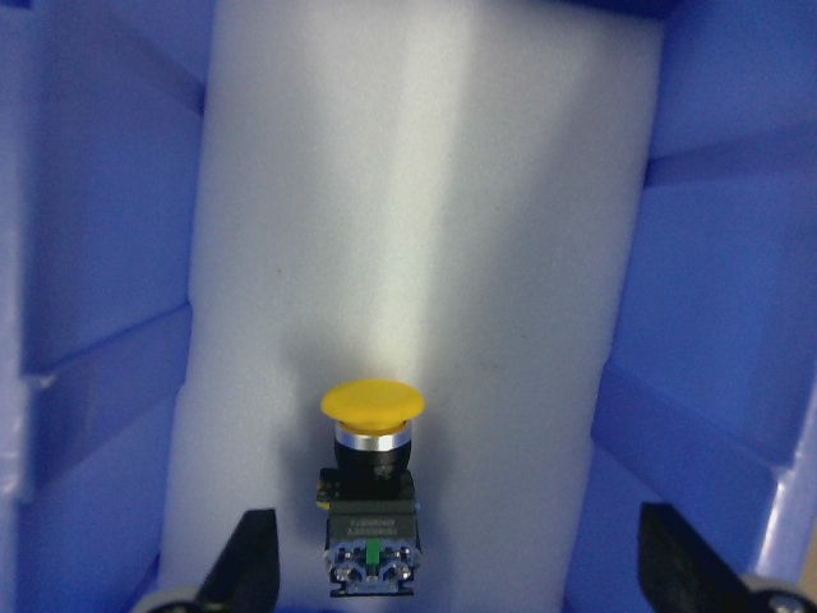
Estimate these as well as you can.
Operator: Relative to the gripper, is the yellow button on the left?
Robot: yep
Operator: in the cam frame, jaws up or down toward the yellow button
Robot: up
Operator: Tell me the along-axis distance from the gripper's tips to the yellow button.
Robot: 6 cm
